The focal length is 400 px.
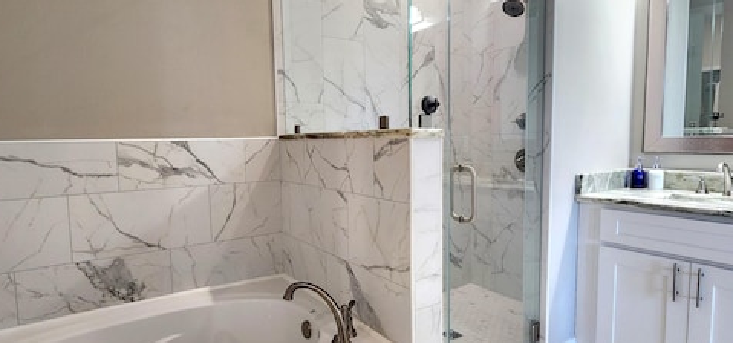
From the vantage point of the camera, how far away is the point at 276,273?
2.03 meters

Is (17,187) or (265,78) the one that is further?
(265,78)

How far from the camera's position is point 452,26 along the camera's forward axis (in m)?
2.32

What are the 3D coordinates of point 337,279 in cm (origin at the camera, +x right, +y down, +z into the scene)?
(-12, 44, 163)

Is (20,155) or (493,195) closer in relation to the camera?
(20,155)

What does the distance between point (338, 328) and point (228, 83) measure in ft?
3.93

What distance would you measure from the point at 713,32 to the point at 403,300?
211cm

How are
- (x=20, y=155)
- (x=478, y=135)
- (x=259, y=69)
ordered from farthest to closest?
(x=478, y=135) → (x=259, y=69) → (x=20, y=155)

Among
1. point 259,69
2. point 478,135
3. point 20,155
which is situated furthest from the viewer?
point 478,135

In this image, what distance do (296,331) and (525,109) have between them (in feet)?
4.79

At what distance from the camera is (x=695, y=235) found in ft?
5.52

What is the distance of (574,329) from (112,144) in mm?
2314

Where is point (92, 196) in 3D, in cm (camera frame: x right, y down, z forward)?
(-109, 10, 154)

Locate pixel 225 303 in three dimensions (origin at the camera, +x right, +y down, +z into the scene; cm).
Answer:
(-62, 58, 172)

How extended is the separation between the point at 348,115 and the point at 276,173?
50 cm

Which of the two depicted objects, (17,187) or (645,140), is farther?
(645,140)

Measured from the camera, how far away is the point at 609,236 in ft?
6.38

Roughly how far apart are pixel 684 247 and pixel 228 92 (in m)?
2.05

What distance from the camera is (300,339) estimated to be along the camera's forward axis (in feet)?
5.21

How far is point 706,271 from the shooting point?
5.45 ft

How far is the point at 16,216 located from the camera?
1409 millimetres

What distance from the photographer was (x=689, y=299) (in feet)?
5.60

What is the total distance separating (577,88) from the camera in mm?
2004
